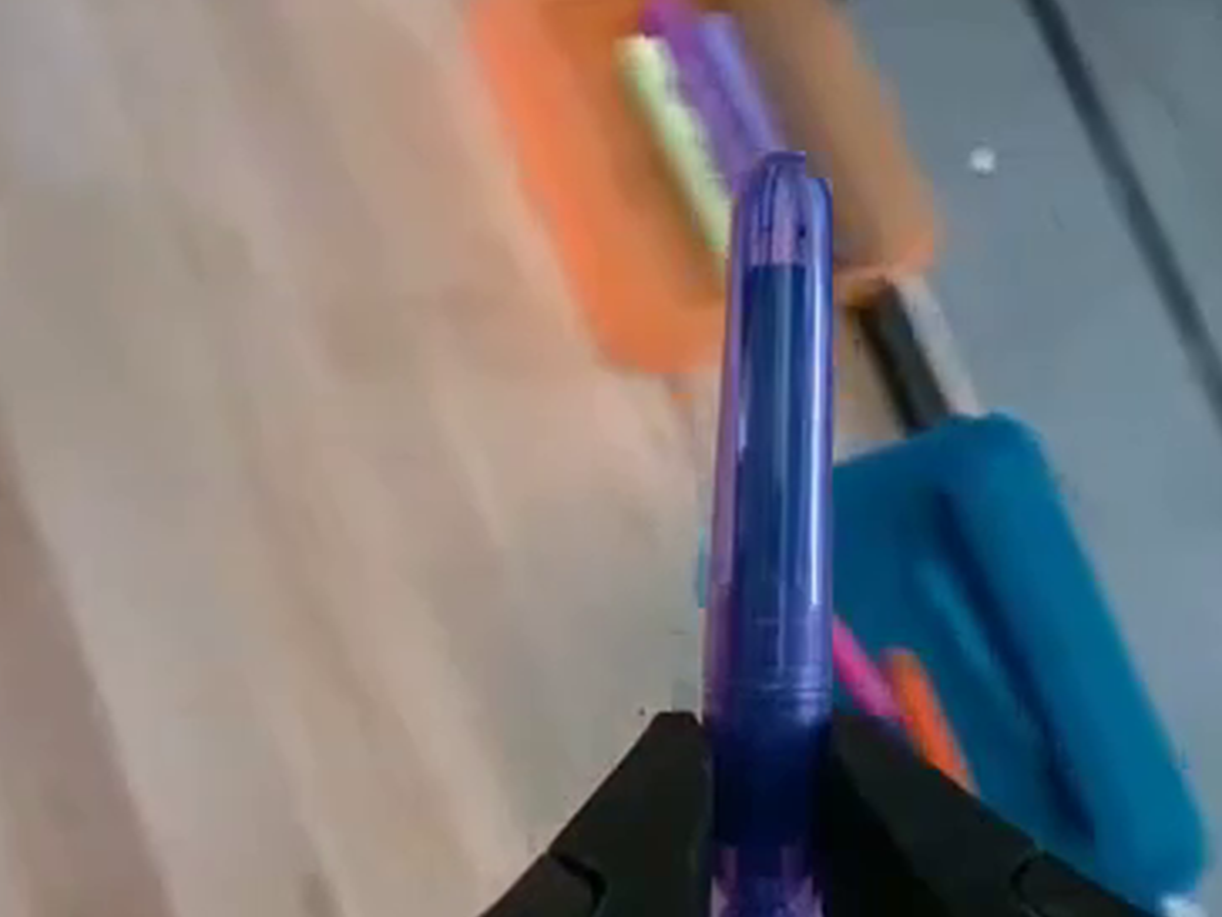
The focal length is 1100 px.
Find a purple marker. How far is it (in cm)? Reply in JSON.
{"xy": [767, 633], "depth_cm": 10.0}
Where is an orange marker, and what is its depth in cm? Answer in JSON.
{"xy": [901, 666], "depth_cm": 42.7}
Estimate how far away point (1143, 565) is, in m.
1.605
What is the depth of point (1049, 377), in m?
1.627
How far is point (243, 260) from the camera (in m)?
0.385
